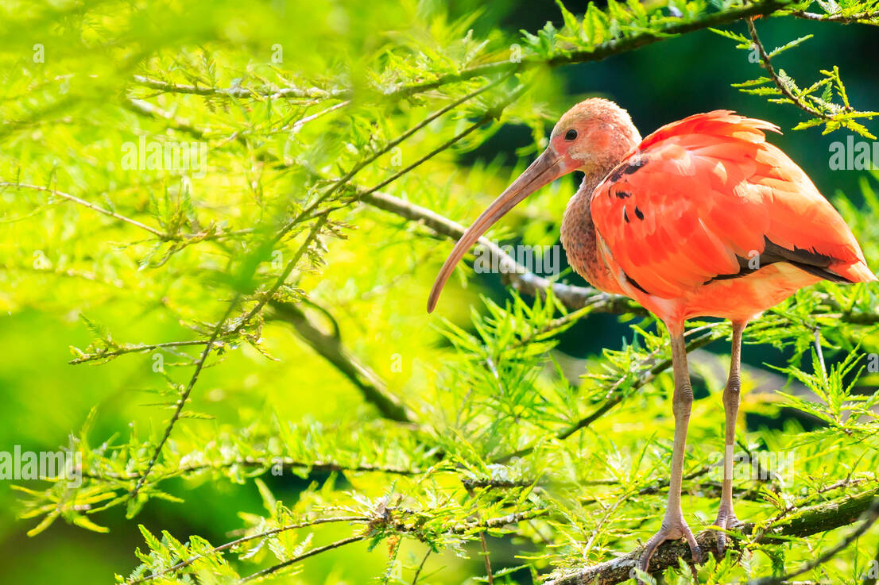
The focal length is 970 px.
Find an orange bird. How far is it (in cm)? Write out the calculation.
Location: (687, 243)
Opposite edges: (609, 102), (733, 523)
Apparent span = sqrt((733 - 609)**2 + (523 - 102)**2) = 439 px
True span ~ 32.0 cm
Depth = focal length * true span / apparent span = 970 * 32.0 / 439 = 70.7 cm
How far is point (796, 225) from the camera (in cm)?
66.6
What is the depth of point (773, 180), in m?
0.687
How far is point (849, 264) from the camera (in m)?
0.658
